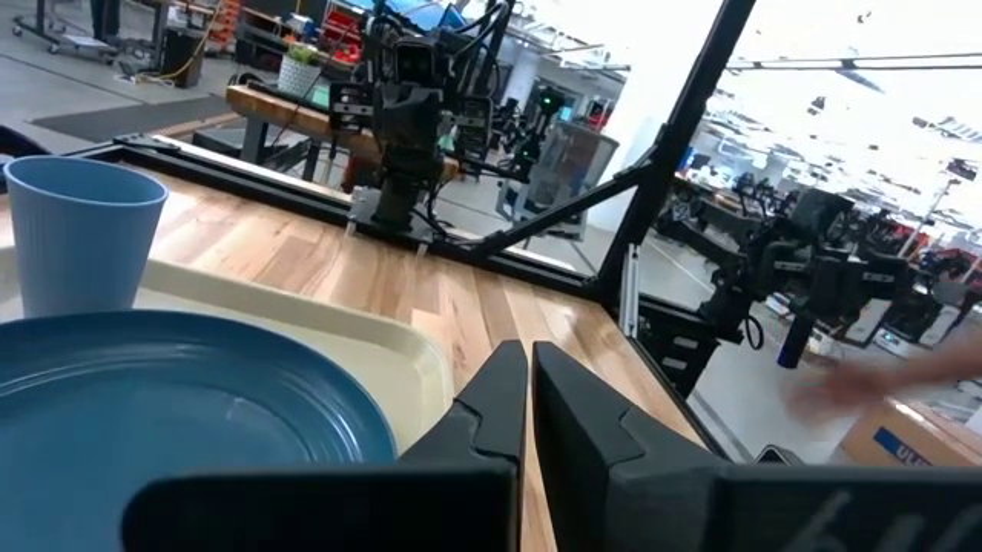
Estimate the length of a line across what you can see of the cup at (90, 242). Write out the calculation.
Real span: about 10.2 cm
Opposite edges: (83, 158), (96, 309)
Apparent span = sqrt((96 - 83)^2 + (309 - 158)^2) = 152 px
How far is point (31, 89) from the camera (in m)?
3.337
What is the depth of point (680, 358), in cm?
87.5
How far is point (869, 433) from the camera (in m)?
2.769
